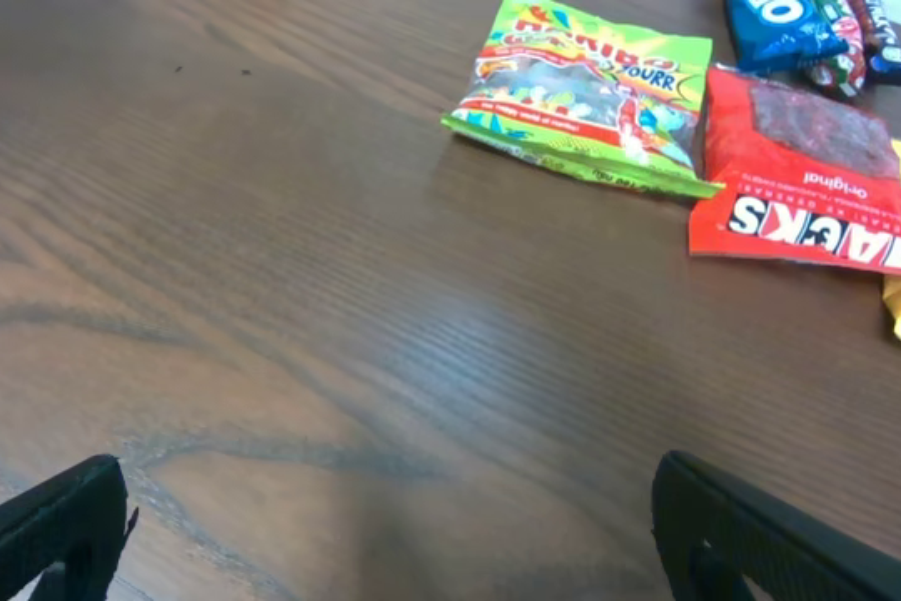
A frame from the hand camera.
sideways and up-down TCP shift to the Oreo packet @ 783,34: 26.2 centimetres to the right / 8.3 centimetres up
sideways and up-down TCP shift to the Haribo packet @ 583,99: 10.9 centimetres to the right / 4.8 centimetres up
fingertips to the Oreo packet @ 783,34 along approach axis: 32.3 centimetres
the Haribo packet @ 583,99 distance along gripper axis: 24.2 centimetres
